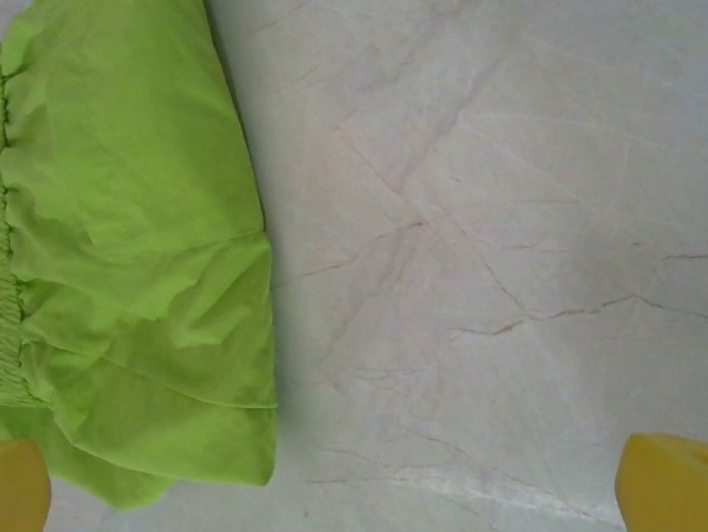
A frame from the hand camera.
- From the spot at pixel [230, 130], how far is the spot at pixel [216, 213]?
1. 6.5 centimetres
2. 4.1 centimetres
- 2.
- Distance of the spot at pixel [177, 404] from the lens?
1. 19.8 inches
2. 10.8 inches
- 2.
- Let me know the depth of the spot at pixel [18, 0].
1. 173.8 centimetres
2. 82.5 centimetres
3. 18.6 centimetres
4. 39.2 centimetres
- 4.
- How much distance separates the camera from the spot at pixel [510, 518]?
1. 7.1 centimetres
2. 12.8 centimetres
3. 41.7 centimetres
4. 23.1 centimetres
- 4.
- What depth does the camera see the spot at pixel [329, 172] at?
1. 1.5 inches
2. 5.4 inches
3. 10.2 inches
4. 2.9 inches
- 3.
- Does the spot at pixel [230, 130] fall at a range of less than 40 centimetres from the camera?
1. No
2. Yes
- 2.
